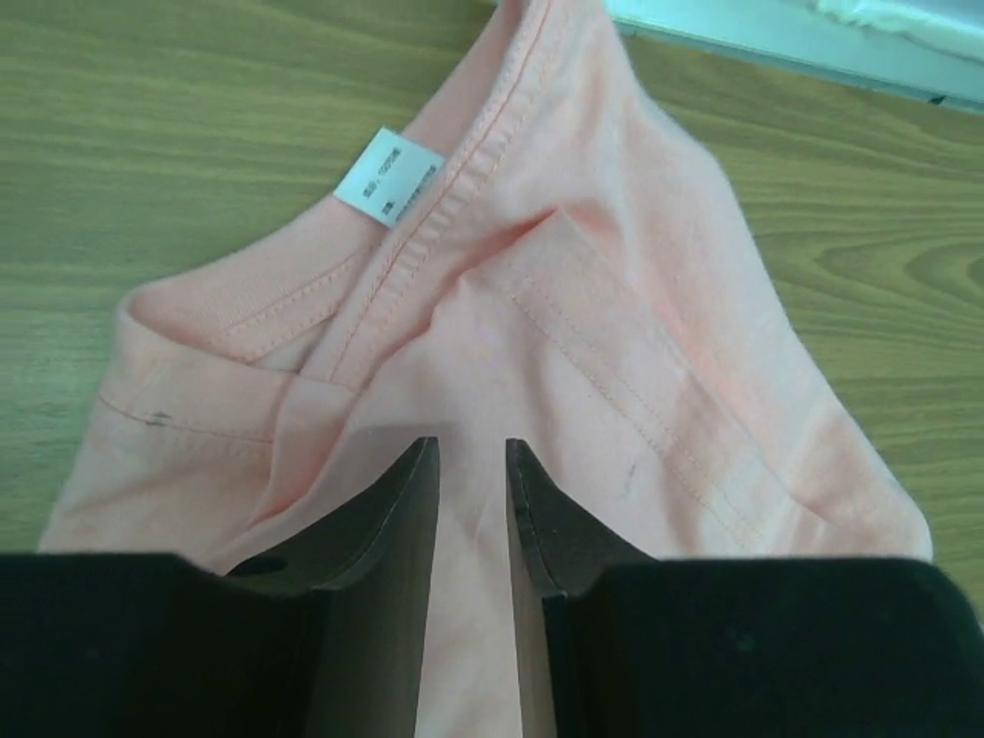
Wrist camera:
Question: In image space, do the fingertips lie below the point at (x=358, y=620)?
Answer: no

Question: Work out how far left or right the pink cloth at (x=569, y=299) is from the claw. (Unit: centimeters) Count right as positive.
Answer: +2.7

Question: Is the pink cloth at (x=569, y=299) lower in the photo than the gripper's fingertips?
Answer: no

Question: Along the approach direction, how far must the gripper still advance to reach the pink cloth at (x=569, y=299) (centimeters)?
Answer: 4.5

